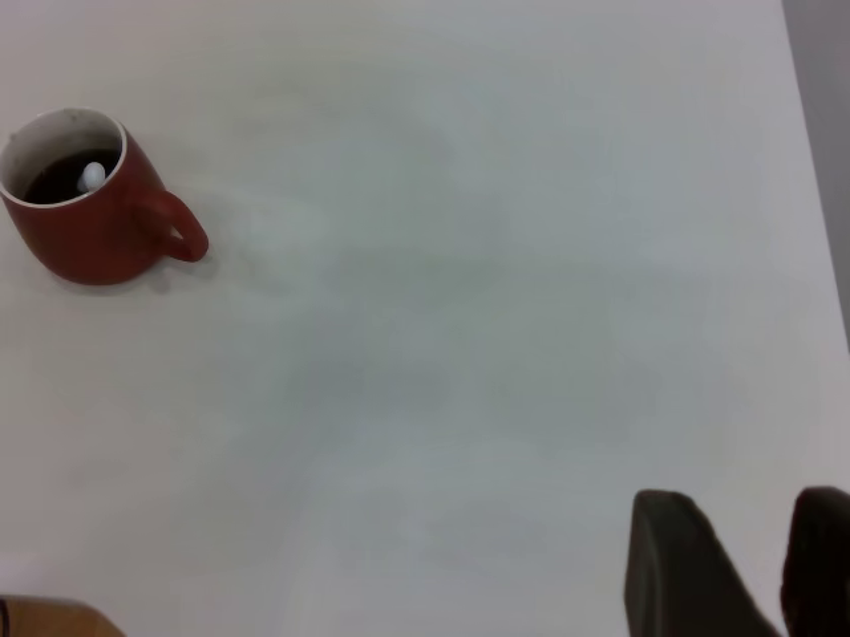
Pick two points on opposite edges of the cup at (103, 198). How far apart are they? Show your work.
Real span ~ 9.8 cm
Edge pixels: (33, 254), (150, 162)
Span in the image = sqrt((150 - 33)**2 + (254 - 162)**2) = 149 px
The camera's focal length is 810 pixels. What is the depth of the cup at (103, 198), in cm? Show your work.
Distance = focal length * real span / span in the image = 810 * 9.8 / 149 = 53.3 cm
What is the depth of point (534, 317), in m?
0.544
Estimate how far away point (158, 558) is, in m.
0.467
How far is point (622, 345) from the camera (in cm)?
53.6
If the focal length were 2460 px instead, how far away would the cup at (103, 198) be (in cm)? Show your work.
Distance = focal length * real span / span in the image = 2460 * 9.8 / 149 = 161.8 cm
